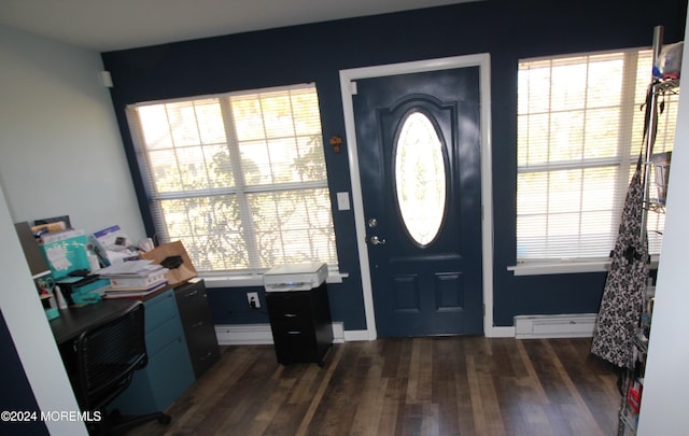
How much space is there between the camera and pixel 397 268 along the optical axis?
273cm

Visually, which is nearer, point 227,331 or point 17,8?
point 17,8

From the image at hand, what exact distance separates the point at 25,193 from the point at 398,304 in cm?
269

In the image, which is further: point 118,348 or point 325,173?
point 325,173

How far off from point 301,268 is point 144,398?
1.31 meters

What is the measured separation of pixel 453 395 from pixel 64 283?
2.54 metres

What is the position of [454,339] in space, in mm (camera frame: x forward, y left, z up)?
(2742, -906, -998)

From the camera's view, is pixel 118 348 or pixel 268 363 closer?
pixel 118 348

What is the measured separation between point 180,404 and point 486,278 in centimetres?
240

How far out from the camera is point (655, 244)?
2441 mm

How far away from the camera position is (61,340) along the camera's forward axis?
164cm

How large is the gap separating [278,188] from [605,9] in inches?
100

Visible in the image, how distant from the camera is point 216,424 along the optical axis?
209cm

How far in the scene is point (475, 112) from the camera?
2410mm

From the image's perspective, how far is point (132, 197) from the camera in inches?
113

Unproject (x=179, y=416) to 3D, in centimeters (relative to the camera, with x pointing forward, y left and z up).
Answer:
(220, 109, -130)

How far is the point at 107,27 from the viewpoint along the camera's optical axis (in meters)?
2.17

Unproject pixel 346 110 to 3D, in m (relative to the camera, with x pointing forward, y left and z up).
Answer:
(2.50, -0.01, 0.81)

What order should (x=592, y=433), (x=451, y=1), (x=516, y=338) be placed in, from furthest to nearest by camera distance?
(x=516, y=338) → (x=451, y=1) → (x=592, y=433)

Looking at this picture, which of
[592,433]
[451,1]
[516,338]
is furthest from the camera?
[516,338]

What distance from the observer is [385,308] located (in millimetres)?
2809

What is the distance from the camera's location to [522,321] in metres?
2.62

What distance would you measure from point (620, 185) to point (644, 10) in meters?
1.12
